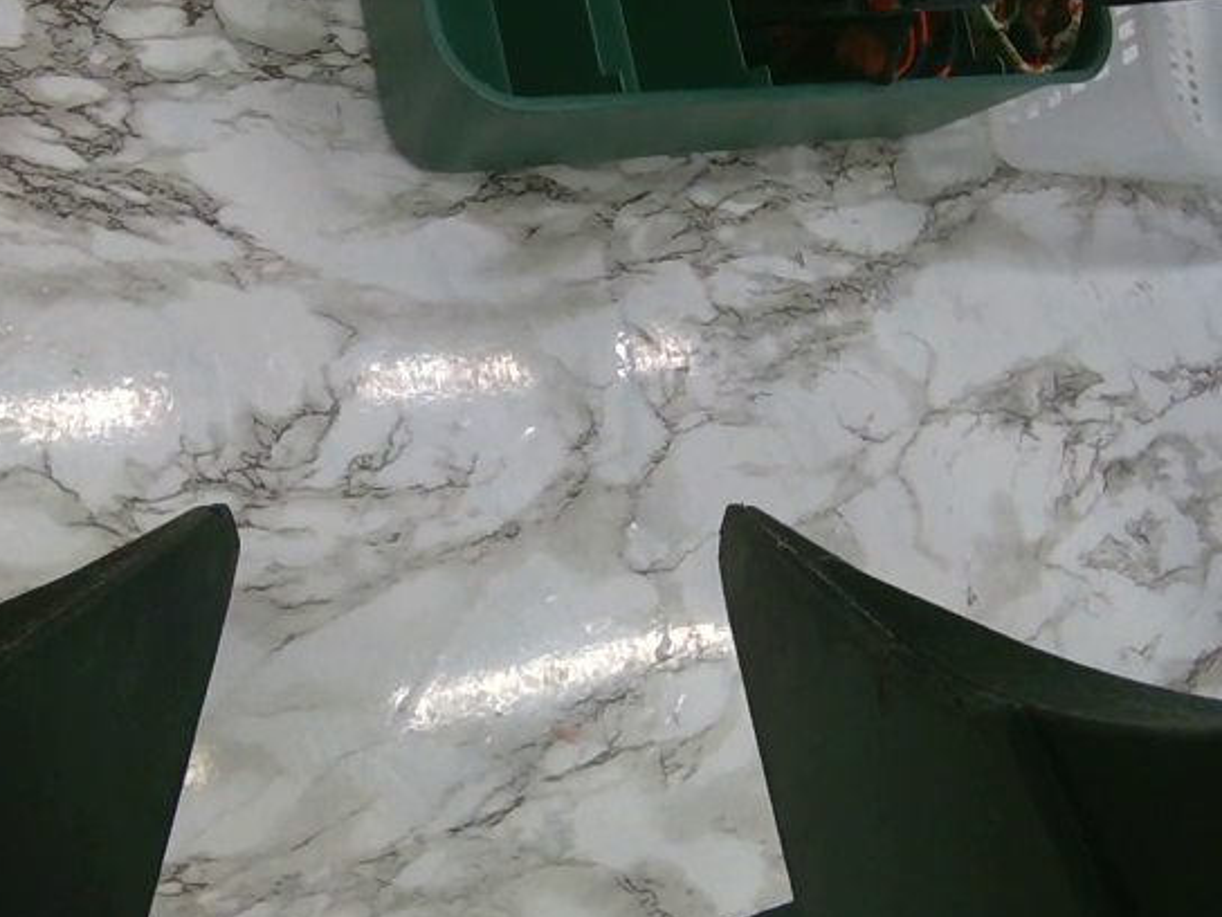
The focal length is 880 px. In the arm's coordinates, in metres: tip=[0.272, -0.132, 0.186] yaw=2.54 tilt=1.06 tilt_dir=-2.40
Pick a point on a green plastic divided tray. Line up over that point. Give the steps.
Green plastic divided tray: pixel (551, 23)
Spot straight below the gripper: (306, 535)
Gap right in the image ≈ 0.072 m
Gap up in the image ≈ 0.180 m
Image right, in the arm's axes = (cos(yaw), sin(yaw)) = (cos(2.54), sin(2.54)) = (-0.824, 0.566)
Image up, in the arm's axes = (-sin(yaw), cos(yaw)) = (-0.566, -0.824)
Move = gap right × image right + gap up × image up = 0.072 × (-0.824, 0.566) + 0.180 × (-0.566, -0.824) = (-0.161, -0.108) m
Target = tip + move = (0.272, -0.132) + (-0.161, -0.108) = (0.111, -0.240) m
Distance to move = √((-0.161)² + (-0.108)²) = 0.194 m
Already lined up (within 0.02 m)? 0.194 ≥ 0.02, so no
